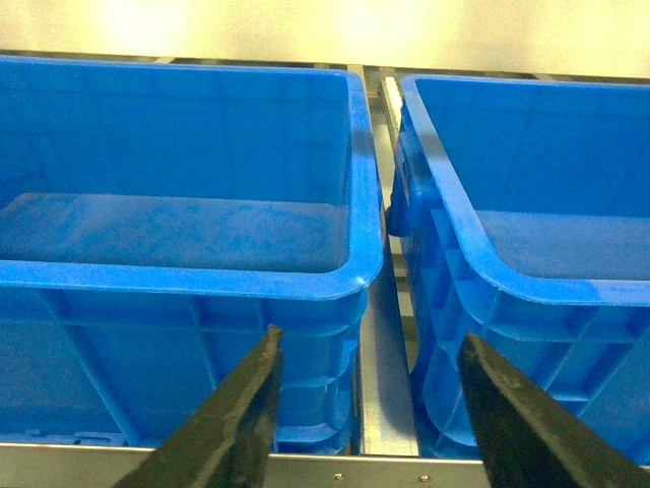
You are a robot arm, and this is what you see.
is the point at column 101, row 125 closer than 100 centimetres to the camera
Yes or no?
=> yes
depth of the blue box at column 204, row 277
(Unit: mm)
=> About 165 millimetres from the camera.
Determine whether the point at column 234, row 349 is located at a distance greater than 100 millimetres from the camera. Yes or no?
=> yes
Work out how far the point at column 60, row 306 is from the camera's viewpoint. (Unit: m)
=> Somewhere near 0.18 metres.
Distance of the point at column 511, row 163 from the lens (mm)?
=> Roughly 460 millimetres from the viewpoint.
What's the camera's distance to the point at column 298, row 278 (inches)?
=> Around 7 inches.
